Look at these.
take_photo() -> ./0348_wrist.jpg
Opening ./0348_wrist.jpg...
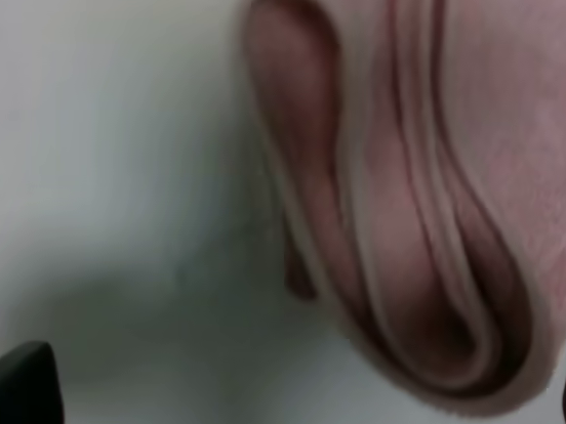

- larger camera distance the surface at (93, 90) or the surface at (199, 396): surface at (199, 396)
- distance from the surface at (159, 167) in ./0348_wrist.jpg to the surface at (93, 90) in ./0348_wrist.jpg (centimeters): 2.8
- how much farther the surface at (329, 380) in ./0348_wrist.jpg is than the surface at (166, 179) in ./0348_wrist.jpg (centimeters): 5.0
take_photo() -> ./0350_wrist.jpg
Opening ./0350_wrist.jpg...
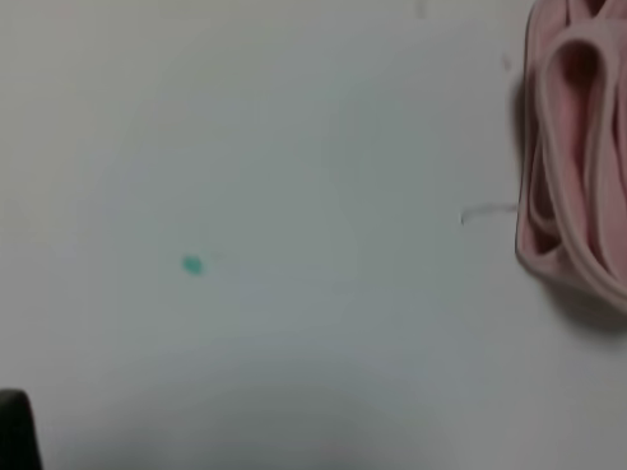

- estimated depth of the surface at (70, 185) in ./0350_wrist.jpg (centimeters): 29.1
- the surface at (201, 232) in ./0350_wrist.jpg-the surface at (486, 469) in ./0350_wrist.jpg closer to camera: surface at (201, 232) in ./0350_wrist.jpg
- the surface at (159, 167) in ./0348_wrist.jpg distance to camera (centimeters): 18.7
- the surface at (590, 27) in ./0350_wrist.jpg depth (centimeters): 36.6
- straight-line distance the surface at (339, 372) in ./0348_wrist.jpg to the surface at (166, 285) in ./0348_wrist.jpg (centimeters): 8.3
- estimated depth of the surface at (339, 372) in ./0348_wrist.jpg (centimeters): 24.0
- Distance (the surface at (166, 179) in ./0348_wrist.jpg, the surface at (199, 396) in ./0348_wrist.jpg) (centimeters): 7.6
